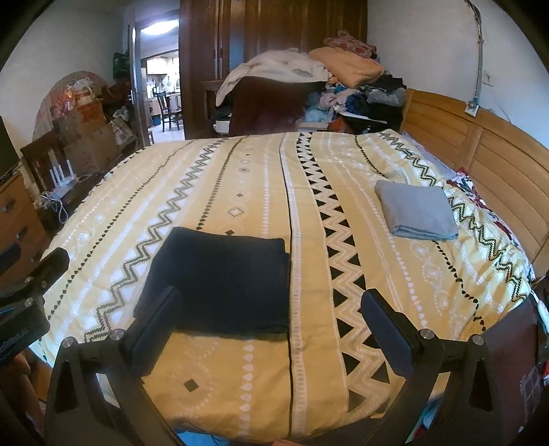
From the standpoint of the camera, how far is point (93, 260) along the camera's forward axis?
428mm

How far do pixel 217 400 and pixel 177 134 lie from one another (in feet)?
13.020

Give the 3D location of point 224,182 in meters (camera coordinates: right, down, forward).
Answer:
(-0.187, -0.177, 0.772)

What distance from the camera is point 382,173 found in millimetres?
854

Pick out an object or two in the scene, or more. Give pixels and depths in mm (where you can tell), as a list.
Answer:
- wooden headboard [480,144]
- folded grey cloth [416,209]: 619 mm
- pants [223,281]: 398 mm
- dark wardrobe [274,27]

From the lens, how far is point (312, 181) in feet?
2.656

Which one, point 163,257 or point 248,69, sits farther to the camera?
point 248,69

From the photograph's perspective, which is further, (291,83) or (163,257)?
(291,83)

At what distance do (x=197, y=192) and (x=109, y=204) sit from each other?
37.2 centimetres

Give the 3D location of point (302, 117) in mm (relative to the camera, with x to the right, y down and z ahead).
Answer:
(229, -900, 1525)

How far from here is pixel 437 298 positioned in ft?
1.233

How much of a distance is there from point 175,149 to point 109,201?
57.4 centimetres

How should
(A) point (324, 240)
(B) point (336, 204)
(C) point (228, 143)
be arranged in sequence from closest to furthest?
(A) point (324, 240)
(B) point (336, 204)
(C) point (228, 143)

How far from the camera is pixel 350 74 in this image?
125.6 cm

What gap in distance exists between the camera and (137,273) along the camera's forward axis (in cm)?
42.1

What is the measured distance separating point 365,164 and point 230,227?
769 mm

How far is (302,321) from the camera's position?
37.5cm

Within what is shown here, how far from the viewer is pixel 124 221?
56.7 centimetres
